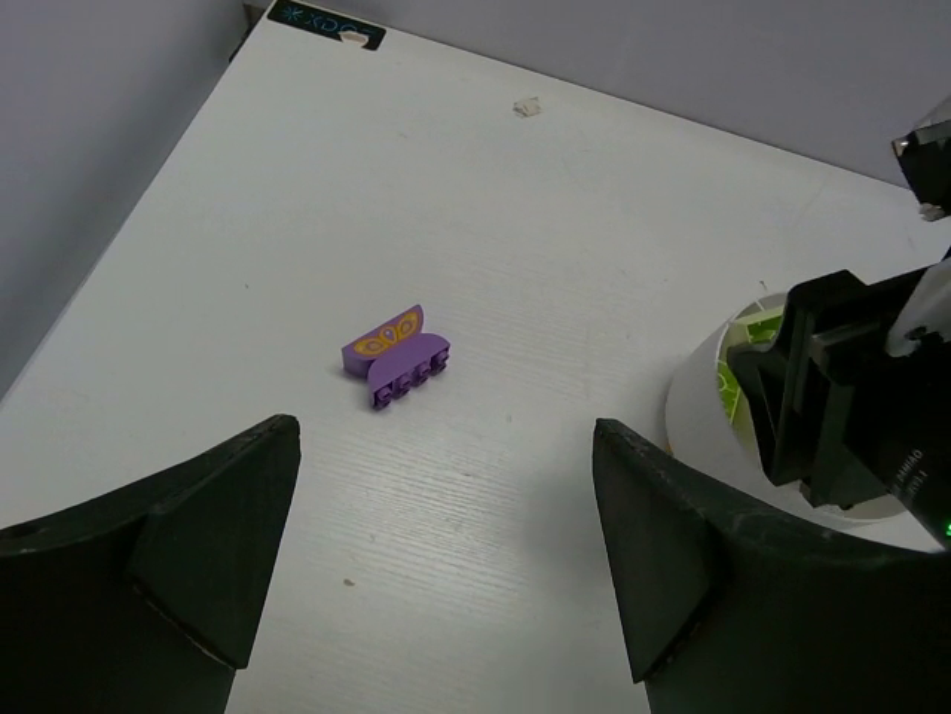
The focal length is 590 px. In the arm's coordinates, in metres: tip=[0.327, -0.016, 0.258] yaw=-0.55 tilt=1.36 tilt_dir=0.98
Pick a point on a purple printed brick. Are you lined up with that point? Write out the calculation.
Purple printed brick: at (397, 356)
Going straight down, the gripper lands at: (393, 564)
Error right in the picture ≈ -0.006 m
Error up in the picture ≈ 0.128 m
Picture right, in the arm's axes = (cos(yaw), sin(yaw)) = (cos(-0.55), sin(-0.55)) = (0.853, -0.523)
Picture up, in the arm's axes = (-sin(yaw), cos(yaw)) = (0.523, 0.853)
Move = error right × picture right + error up × picture up = -0.006 × (0.853, -0.523) + 0.128 × (0.523, 0.853) = (0.062, 0.112) m
New position = tip + move = (0.327, -0.016) + (0.062, 0.112) = (0.389, 0.096) m
Distance to move = √(0.062² + 0.112²) = 0.128 m
Lined up (within 0.02 m)? 0.128 ≥ 0.02, so no
